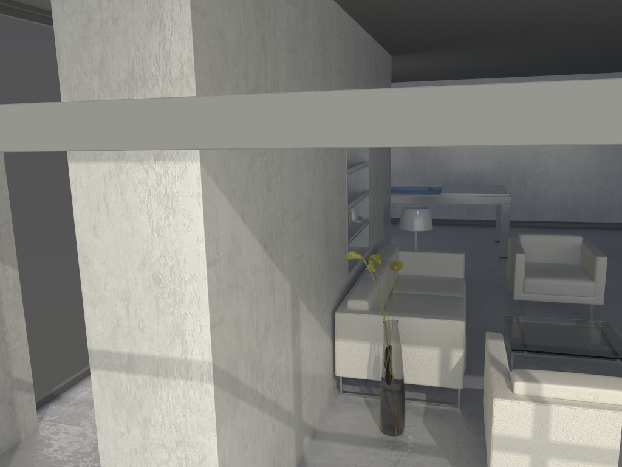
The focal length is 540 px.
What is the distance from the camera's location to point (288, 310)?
259 cm

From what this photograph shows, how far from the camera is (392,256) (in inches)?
182

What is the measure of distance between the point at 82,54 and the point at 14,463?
2345 mm

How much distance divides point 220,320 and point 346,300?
1886 millimetres

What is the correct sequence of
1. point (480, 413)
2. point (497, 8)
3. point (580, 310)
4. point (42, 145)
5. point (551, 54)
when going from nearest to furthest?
point (42, 145)
point (480, 413)
point (497, 8)
point (580, 310)
point (551, 54)

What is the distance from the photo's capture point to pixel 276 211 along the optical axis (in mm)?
2376

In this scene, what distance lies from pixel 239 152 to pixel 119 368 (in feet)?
2.87

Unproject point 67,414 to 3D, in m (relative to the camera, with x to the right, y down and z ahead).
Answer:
(-1.54, 1.14, 3.41)

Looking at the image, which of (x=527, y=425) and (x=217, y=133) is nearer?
(x=217, y=133)

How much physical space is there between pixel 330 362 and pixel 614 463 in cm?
170

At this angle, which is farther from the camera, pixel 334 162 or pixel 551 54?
pixel 551 54

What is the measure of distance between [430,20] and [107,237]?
3.11 m

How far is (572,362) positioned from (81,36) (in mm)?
3840

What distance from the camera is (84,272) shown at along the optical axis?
186 centimetres

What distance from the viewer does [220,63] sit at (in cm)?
179

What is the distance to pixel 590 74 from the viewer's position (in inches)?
337

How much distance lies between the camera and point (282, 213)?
2.45m

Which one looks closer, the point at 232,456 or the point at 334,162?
the point at 232,456

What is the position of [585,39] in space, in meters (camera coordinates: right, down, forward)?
(2.55, -1.81, 5.01)

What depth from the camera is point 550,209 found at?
9094 mm

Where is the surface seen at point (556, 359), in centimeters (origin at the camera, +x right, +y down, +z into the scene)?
(184, 95, 404)

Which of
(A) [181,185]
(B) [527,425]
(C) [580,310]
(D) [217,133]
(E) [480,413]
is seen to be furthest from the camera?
(C) [580,310]

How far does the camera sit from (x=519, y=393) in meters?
2.33
